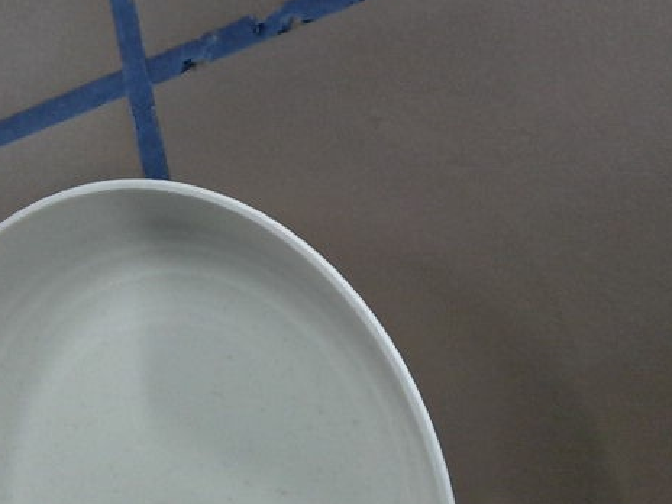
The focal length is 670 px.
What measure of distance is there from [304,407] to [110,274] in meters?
0.079

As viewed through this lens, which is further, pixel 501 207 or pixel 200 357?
pixel 200 357

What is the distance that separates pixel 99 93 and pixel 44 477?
0.133 metres

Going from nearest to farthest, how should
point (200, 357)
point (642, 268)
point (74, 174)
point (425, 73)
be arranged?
point (642, 268) < point (425, 73) < point (200, 357) < point (74, 174)

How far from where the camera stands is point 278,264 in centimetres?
20.0

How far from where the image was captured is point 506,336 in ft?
0.600

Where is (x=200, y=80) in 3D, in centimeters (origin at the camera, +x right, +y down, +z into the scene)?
(-4.5, -5.7, 22.2)

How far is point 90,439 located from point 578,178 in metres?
0.177

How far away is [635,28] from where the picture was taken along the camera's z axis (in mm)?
170

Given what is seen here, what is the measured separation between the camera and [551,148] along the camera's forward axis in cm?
17.8

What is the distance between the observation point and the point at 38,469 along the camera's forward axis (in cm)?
24.0

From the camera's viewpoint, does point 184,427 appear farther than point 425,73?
Yes

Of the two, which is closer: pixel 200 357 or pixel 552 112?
pixel 552 112

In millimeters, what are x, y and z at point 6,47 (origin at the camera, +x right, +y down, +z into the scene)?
(-123, -77, 255)

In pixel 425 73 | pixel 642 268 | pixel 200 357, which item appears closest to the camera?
pixel 642 268

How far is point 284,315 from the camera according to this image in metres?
0.203

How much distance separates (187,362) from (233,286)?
0.030 m

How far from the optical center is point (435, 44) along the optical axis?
191 millimetres

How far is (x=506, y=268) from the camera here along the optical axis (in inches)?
7.20

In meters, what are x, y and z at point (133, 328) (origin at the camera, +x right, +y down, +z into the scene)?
(-0.066, 0.025, 0.226)

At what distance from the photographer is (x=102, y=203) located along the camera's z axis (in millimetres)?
210

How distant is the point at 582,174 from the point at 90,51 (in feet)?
0.568

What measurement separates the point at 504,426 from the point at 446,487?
0.074 ft
